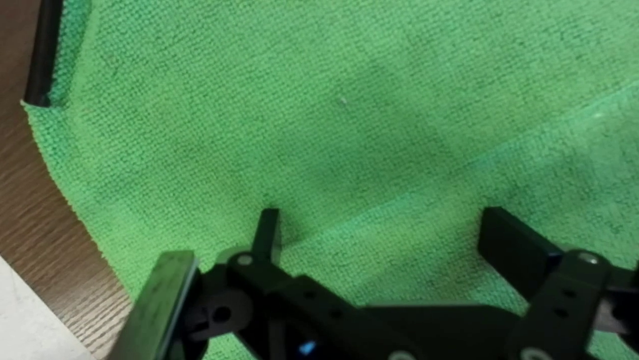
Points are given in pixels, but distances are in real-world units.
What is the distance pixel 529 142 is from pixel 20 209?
0.728 ft

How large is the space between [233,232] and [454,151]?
10.0 centimetres

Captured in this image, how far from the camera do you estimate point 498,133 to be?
150mm

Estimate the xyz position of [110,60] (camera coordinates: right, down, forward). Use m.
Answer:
(-0.085, -0.049, 0.150)

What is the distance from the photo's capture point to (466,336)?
85 millimetres

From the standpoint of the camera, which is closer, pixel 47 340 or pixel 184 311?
pixel 184 311

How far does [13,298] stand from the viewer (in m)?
0.176

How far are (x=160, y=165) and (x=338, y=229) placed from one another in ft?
0.263

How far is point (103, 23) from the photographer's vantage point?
148mm

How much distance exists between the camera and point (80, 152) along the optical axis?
15.6 cm

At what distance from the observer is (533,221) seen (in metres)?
0.154

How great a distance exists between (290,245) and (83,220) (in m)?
0.093

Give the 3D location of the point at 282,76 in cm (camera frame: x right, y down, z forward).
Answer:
(-1.5, -4.1, 14.8)

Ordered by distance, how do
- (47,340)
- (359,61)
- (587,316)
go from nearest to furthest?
(587,316)
(359,61)
(47,340)

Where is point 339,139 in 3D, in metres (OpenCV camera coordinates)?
(0.008, -0.017, 0.152)

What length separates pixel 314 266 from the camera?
16.2 centimetres

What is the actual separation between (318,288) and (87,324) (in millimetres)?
143

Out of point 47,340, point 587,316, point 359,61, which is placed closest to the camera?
point 587,316

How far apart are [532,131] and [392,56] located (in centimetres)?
6.5

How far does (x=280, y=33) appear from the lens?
0.145m

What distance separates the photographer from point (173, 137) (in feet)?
0.503
